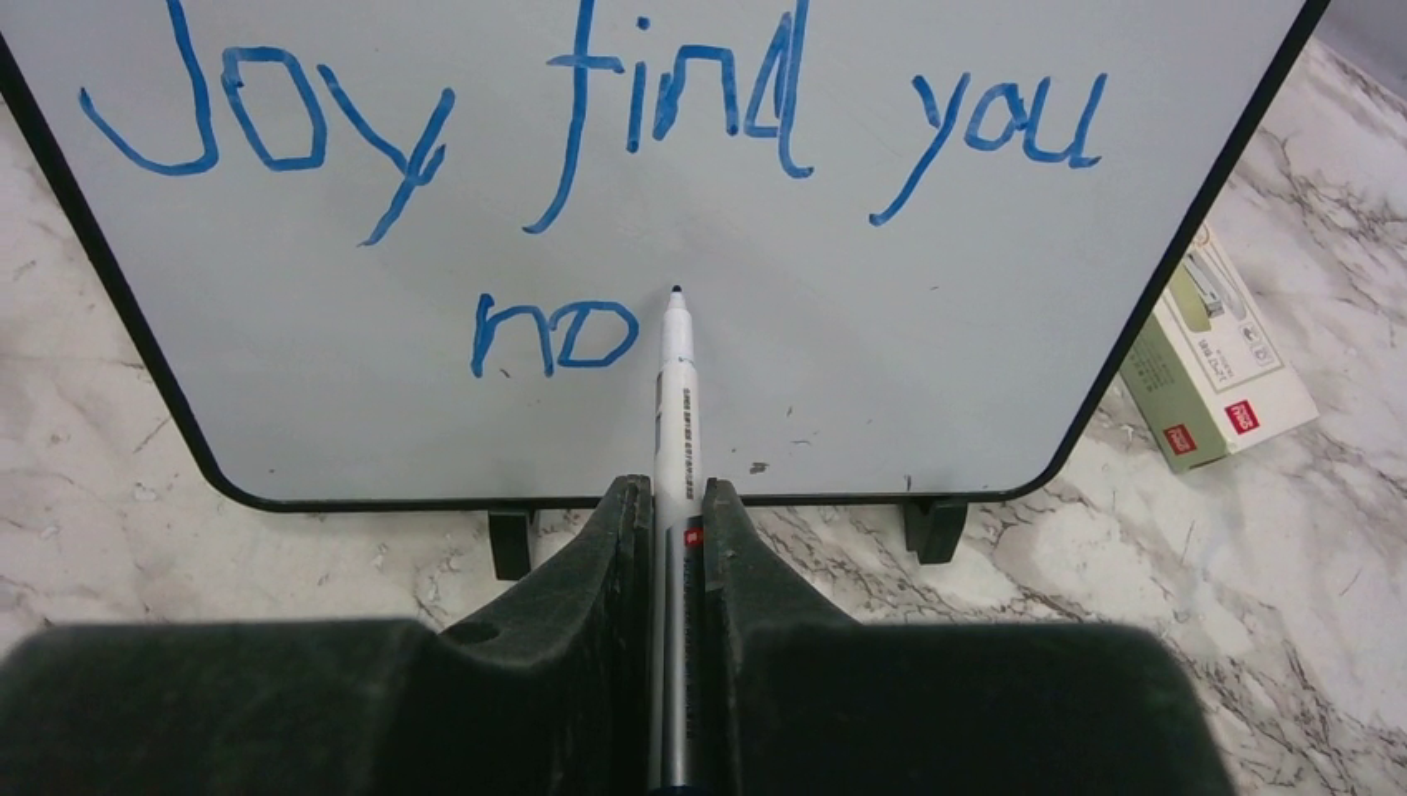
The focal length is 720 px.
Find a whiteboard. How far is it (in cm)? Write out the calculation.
Position in the image: (397, 194)
Opposite edges: (90, 253), (1175, 253)
Size in the image = 1175 - 90 = 1085 px
True size ≈ 29.6 cm
Depth = focal length · true size / size in the image = 720 · 29.6 / 1085 = 19.6 cm
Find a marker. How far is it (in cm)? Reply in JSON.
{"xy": [676, 567], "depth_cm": 12.6}
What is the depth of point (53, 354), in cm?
26.5
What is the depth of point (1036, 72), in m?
0.174
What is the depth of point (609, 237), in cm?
19.2
